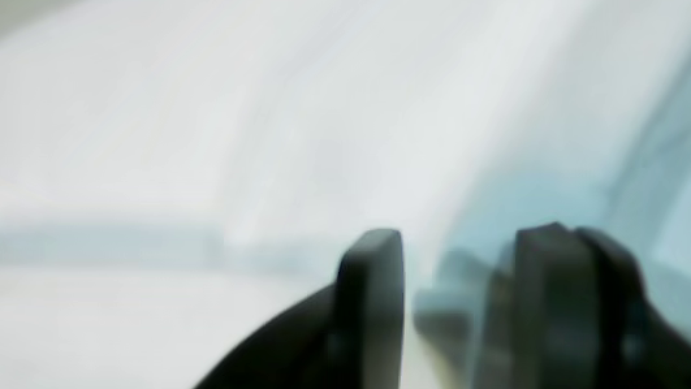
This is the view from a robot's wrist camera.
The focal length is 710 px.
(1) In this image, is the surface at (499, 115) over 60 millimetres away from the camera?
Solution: Yes.
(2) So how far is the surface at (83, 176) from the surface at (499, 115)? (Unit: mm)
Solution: Around 95 millimetres.
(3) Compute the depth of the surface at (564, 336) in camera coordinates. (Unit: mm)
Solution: Around 83 millimetres.
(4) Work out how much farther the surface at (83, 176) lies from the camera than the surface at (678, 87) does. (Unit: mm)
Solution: Around 53 millimetres.
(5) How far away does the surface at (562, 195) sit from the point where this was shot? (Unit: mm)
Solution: Around 127 millimetres.
